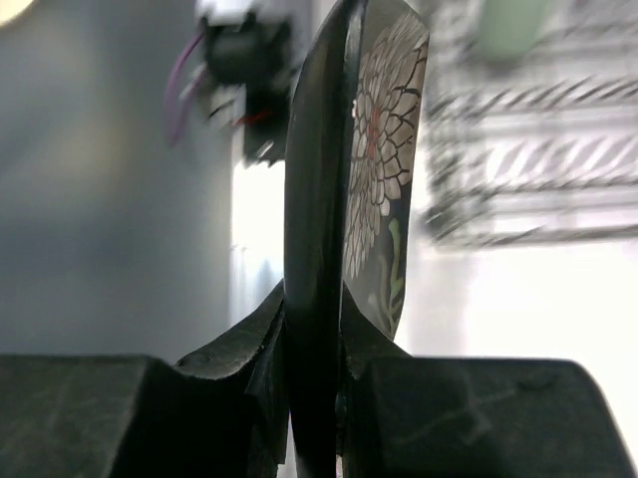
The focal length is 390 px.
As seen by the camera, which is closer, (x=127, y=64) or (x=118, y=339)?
(x=118, y=339)

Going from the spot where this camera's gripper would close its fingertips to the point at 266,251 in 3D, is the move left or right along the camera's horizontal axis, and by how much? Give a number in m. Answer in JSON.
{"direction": "left", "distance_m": 0.070}

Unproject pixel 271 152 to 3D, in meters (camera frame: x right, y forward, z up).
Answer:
(-0.071, 0.505, 0.109)

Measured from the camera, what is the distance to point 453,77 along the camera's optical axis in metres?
0.488

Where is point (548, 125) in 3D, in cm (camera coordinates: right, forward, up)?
(27.2, 47.6, 13.6)

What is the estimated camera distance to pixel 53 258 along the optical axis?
1.714 ft

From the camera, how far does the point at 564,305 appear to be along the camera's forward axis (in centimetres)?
45.7

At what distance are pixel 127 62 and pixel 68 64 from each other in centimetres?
8.9

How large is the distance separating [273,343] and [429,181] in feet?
1.428

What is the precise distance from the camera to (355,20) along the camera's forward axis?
8.0cm

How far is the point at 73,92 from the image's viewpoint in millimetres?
546

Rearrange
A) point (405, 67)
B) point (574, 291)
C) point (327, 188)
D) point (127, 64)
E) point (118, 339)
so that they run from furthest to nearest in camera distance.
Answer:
point (127, 64) > point (118, 339) > point (574, 291) > point (405, 67) > point (327, 188)

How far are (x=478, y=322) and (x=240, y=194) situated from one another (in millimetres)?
333

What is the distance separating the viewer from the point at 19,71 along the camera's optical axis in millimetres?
558

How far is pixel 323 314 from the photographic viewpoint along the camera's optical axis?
0.290ft

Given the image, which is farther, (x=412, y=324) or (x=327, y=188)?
(x=412, y=324)

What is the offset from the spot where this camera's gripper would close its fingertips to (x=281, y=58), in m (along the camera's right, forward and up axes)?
(-0.040, 0.245, 0.199)

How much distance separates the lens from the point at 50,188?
21.02 inches

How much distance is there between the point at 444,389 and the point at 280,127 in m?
0.503

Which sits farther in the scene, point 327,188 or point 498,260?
point 498,260

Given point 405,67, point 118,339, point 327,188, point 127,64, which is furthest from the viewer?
point 127,64

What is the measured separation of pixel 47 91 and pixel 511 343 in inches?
27.74

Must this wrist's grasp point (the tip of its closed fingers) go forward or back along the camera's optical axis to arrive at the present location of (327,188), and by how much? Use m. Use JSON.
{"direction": "back", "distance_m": 0.067}

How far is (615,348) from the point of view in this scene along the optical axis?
44.7 centimetres

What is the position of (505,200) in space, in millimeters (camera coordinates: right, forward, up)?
(218, 474, 44)

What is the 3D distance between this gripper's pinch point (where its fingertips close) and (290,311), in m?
0.058

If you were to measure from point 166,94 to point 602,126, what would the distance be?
0.559 metres
